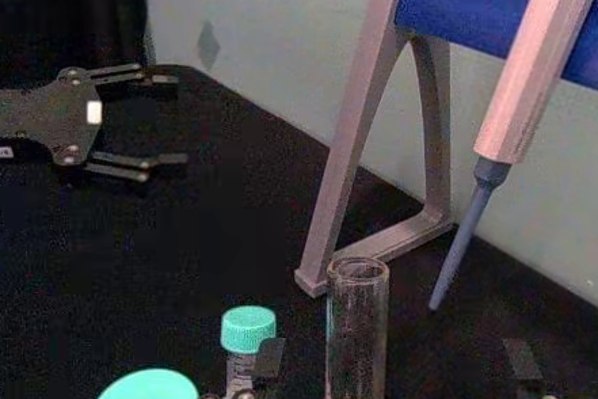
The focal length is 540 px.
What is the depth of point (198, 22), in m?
0.80
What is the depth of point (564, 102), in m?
0.40
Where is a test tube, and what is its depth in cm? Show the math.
Location: (357, 350)
Endpoints: (326, 364), (385, 366)
Size in pixels = sqrt((385 - 326)^2 + (366 - 364)^2) = 59 px
Real size: about 1.8 cm
Distance = focal length * real size / size in pixels = 540 * 1.8 / 59 = 16.5 cm
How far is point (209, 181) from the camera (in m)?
0.55
